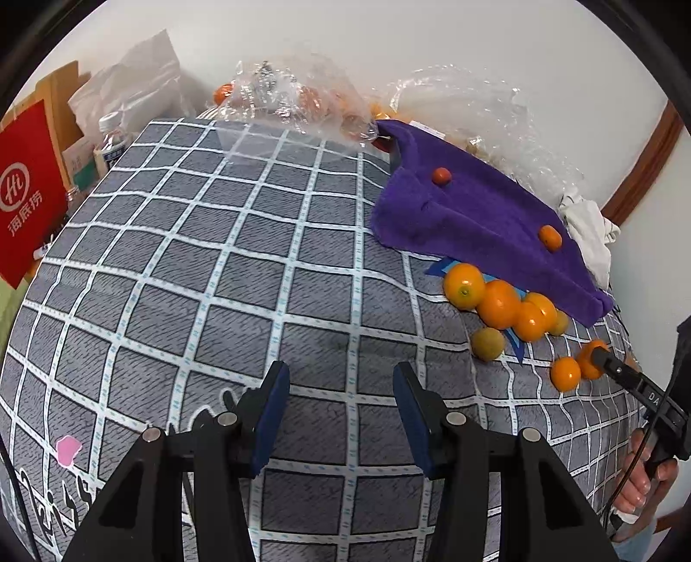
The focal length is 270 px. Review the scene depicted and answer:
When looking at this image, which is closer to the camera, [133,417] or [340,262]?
[133,417]

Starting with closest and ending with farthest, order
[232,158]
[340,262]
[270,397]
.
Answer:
[270,397], [340,262], [232,158]

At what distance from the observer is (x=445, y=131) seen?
0.351m

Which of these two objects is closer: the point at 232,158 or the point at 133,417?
the point at 133,417

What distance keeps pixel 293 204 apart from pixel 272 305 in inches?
3.63

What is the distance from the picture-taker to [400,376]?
0.101 m

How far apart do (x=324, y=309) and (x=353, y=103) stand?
11.48 inches

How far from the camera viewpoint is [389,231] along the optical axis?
183 millimetres

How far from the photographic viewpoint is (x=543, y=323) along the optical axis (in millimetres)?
178

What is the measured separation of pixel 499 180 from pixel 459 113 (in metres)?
0.143

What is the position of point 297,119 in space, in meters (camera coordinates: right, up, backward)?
(-0.049, 0.202, -0.246)

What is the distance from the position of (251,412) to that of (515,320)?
7.61 inches

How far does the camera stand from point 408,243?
19.6cm

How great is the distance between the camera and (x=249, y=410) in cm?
7.9

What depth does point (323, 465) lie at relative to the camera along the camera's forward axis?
4.12 inches

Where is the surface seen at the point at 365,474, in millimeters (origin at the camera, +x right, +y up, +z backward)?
(11, -82, -106)

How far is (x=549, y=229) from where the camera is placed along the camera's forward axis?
11.49 inches
